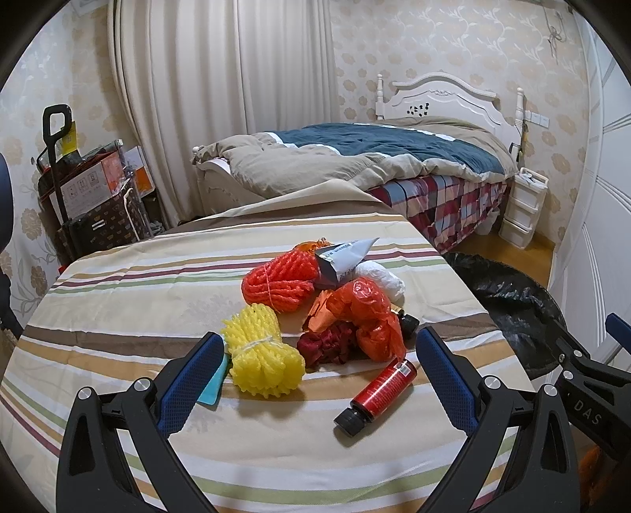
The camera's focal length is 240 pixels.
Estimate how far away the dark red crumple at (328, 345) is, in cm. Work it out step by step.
Physical size ~ 3.1 cm
Edges: (324, 330), (335, 364)
Size in the image = sqrt((335 - 324)**2 + (364 - 330)**2) = 36 px
Distance from the camera = focal length * physical size / size in the image = 240 * 3.1 / 36 = 20.7 cm
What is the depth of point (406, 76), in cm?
181.7
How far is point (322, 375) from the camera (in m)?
0.19
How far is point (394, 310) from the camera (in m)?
0.21
